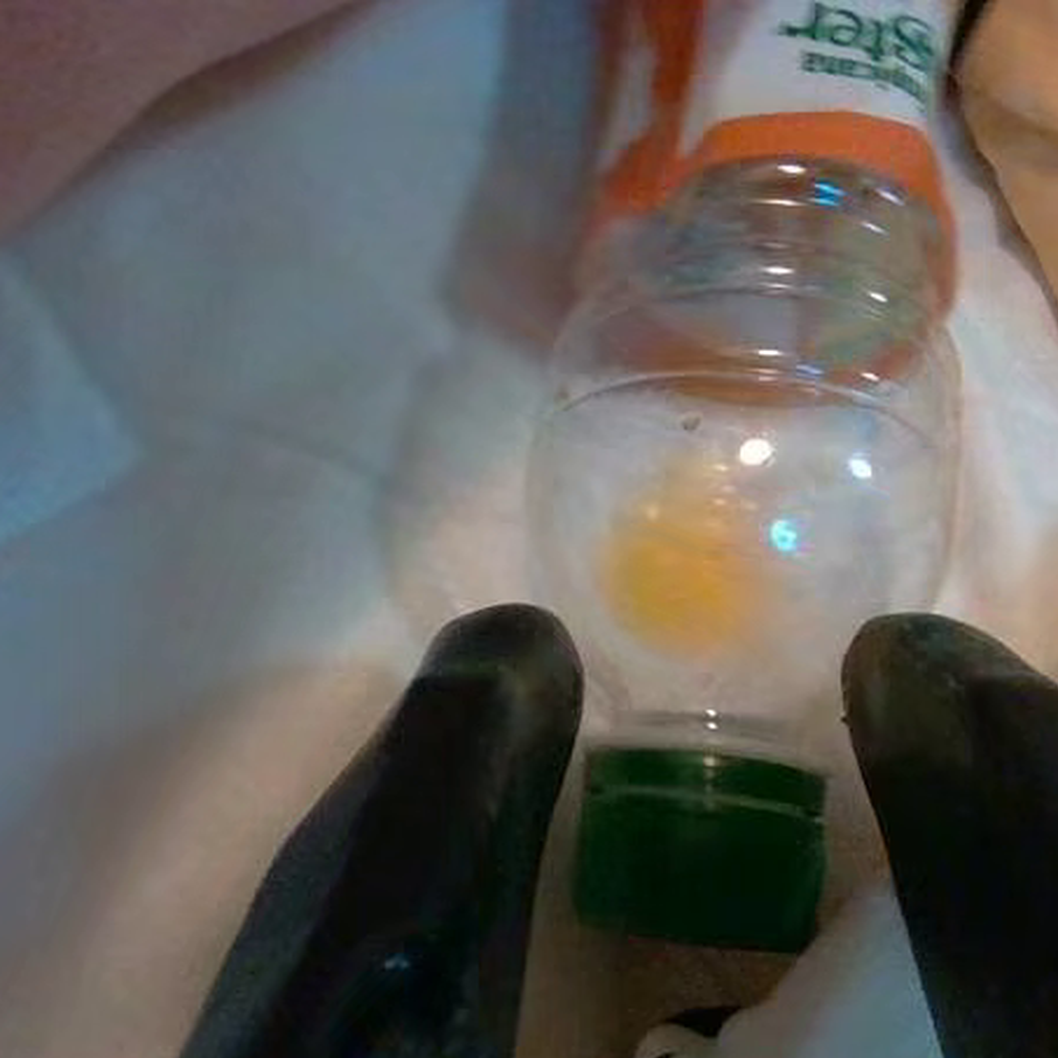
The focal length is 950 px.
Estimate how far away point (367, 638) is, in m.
0.117
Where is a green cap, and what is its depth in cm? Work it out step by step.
Pixel: (697, 841)
Opposite edges: (577, 832), (825, 861)
Apparent size = √((825 − 577)² + (861 − 832)²) = 250 px
Actual size ≈ 2.9 cm
Depth = focal length × actual size ÷ apparent size = 950 × 2.9 ÷ 250 = 11.0 cm
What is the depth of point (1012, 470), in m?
0.155
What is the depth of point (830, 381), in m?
0.113
